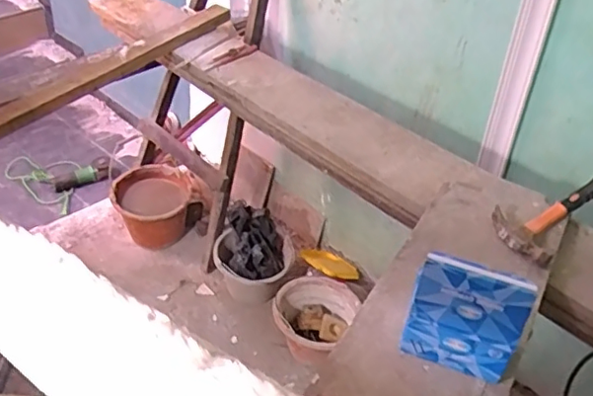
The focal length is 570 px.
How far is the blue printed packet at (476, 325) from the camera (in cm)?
68.7
